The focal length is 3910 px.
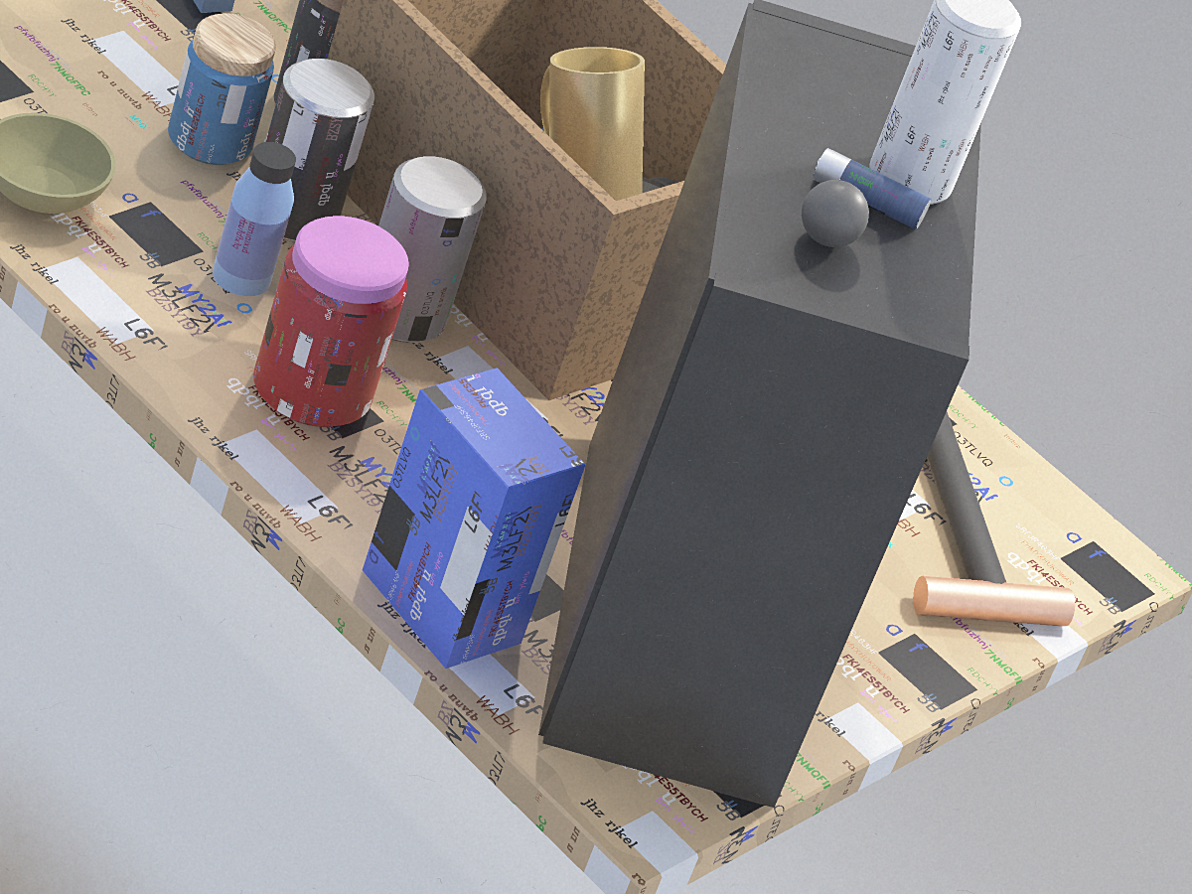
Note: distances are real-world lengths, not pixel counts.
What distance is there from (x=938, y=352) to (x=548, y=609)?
16.91 inches

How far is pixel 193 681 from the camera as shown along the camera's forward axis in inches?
132.78

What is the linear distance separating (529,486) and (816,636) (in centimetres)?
20.1

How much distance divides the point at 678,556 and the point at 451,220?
404 mm

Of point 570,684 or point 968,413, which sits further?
point 968,413

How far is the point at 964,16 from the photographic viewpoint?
2.291 meters

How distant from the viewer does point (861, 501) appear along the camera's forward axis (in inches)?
92.23

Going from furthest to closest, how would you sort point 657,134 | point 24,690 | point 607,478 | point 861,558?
point 24,690
point 657,134
point 607,478
point 861,558

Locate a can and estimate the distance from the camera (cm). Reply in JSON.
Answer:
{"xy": [946, 93], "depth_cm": 231.5}

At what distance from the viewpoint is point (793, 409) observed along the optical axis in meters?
2.305

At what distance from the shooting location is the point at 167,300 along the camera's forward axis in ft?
8.939

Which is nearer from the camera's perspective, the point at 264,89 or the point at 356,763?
the point at 264,89

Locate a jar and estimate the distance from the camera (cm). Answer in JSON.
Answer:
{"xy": [223, 89], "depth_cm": 280.4}

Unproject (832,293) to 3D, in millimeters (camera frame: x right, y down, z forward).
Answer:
(138, -90, 2281)

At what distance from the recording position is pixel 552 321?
8.954 feet

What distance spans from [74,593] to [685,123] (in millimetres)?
845

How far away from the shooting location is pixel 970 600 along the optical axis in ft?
8.801

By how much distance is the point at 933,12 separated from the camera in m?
2.305

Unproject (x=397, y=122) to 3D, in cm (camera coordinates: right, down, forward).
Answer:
(-14.2, -23.2, 280.3)
